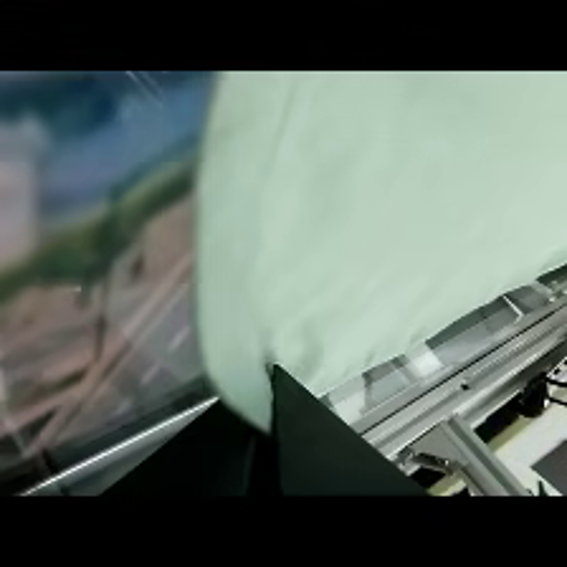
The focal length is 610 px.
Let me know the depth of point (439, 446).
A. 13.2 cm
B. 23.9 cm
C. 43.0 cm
C.
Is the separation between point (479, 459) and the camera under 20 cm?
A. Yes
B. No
B.
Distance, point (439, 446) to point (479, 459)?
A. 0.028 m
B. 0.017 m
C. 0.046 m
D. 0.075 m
A.
